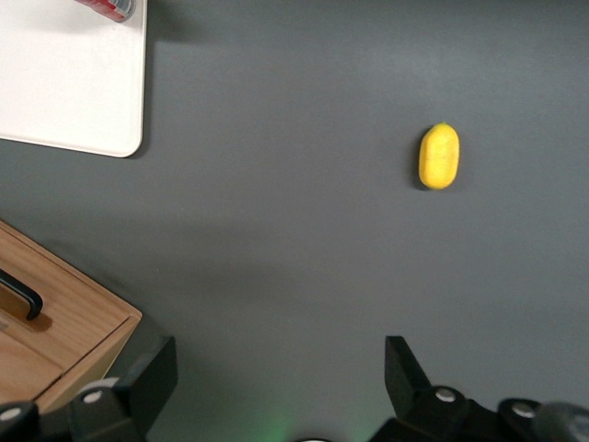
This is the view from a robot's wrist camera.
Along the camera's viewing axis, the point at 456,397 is 9 cm out.
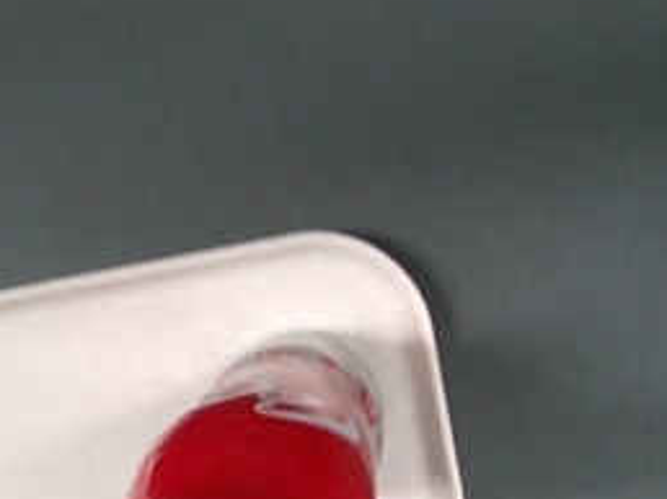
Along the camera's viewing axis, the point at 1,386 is 31 cm out.
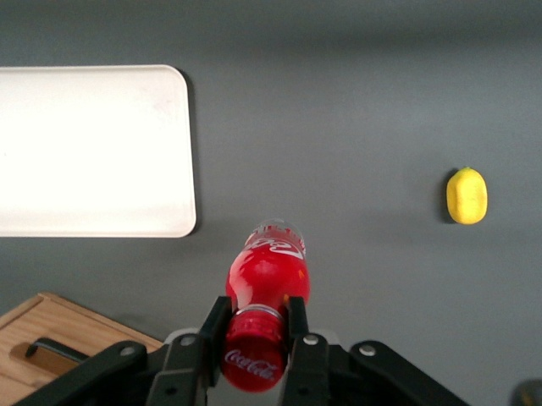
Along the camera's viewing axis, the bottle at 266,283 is 16 cm out.
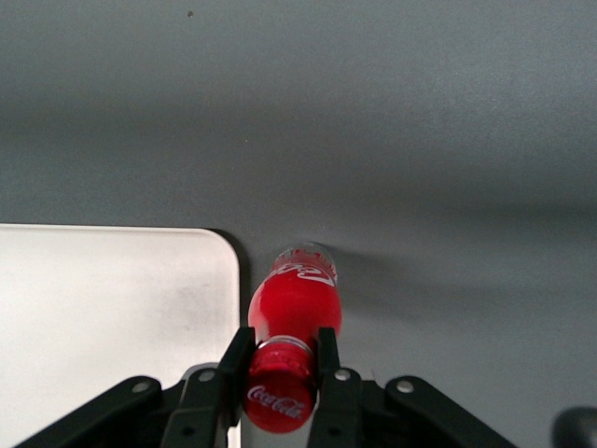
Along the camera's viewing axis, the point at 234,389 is 12 cm out.
